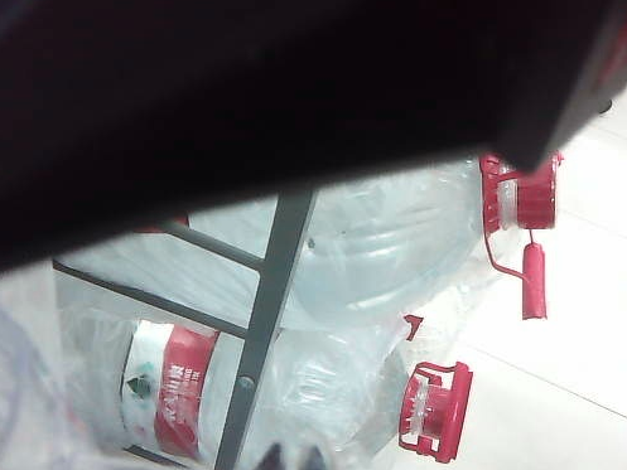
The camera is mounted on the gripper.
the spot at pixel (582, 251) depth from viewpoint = 120.2 centimeters
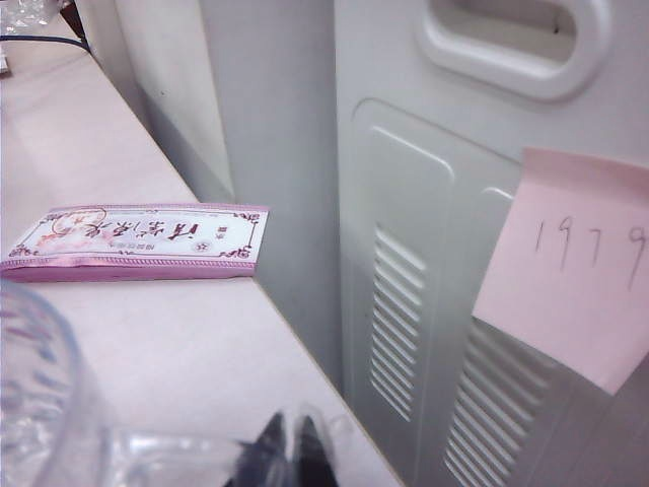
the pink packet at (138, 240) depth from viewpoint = 24.9 centimeters
